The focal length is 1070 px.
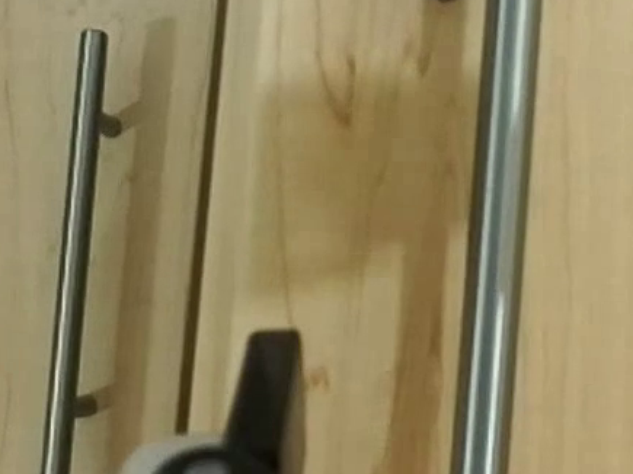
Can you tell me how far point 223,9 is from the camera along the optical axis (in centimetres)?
51.3

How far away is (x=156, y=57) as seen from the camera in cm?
50.8

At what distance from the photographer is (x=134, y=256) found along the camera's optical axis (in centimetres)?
49.6

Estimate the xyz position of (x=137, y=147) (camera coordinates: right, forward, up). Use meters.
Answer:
(-0.082, 0.503, 0.041)

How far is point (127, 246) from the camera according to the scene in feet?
1.630

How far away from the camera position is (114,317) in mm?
493

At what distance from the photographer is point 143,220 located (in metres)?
0.497

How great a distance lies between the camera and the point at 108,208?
1.643 ft

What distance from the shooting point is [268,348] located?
0.147 m

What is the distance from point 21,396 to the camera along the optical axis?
49.7 centimetres

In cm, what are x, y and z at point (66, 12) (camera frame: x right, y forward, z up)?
(-11.7, 51.9, 10.6)
